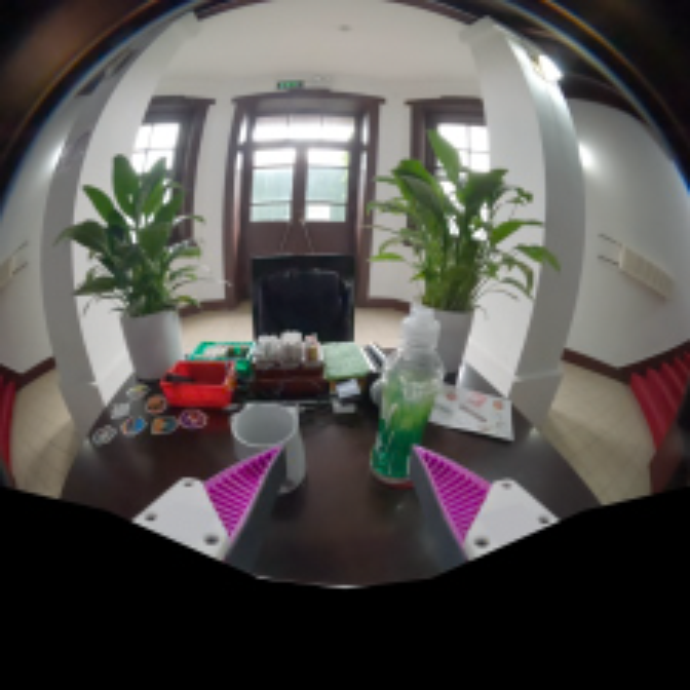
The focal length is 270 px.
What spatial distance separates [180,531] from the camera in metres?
0.055

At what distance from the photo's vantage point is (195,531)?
0.057 m

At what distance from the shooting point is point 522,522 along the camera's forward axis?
2.28 inches

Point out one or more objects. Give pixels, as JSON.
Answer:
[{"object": "bottle", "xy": [405, 417]}, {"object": "clear empty cup", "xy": [269, 438]}, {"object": "dark table", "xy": [346, 525]}, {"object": "red seat", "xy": [660, 389]}, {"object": "dark fireplace", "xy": [303, 297]}]

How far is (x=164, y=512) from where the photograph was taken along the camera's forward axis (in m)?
0.061
